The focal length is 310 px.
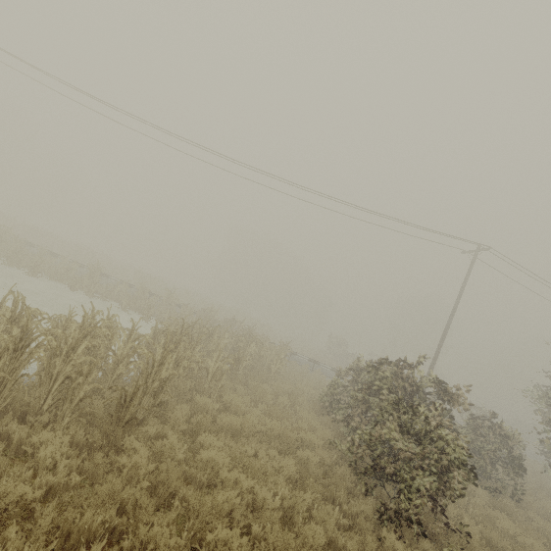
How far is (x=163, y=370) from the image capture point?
6.63 meters

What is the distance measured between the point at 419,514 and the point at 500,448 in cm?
968

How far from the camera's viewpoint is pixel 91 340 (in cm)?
671

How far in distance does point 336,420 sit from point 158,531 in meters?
9.58

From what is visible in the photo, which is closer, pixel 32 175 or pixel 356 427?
pixel 356 427

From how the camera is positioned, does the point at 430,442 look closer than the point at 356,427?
Yes

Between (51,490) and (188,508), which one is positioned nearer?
(51,490)

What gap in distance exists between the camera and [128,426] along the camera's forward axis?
225 inches

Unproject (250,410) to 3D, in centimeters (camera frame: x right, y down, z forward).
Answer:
(-80, 423, 1004)

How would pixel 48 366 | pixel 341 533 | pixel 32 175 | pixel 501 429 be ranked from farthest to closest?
pixel 32 175
pixel 501 429
pixel 341 533
pixel 48 366

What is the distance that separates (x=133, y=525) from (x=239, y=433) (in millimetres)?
4283

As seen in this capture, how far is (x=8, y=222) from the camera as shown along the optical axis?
3348 centimetres

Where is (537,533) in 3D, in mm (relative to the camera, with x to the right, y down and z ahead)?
(7338, 7233, 9378)

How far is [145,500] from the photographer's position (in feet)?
13.7

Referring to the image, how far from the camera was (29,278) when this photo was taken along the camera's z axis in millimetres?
17651

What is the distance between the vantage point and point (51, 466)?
14.9 ft

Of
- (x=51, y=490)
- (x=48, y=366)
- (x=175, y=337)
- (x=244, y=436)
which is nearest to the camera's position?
(x=51, y=490)

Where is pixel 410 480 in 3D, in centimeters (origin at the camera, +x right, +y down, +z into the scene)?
(269, 411, 657)

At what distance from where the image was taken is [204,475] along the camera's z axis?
6.07 m
